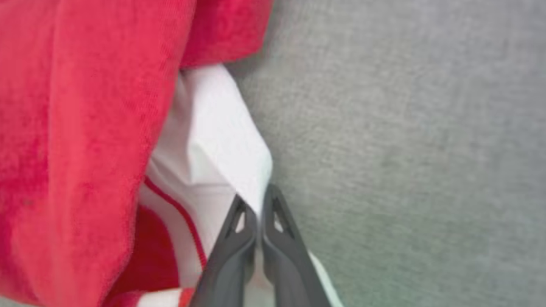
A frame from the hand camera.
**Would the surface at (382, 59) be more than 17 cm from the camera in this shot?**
No.

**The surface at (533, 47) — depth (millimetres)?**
About 119 mm.

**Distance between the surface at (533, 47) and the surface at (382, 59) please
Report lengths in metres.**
approx 0.057 m

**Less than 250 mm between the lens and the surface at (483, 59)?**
Yes.

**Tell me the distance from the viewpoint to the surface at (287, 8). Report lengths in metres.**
It's 0.134 m away.

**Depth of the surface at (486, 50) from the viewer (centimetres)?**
Approximately 12.0 cm.

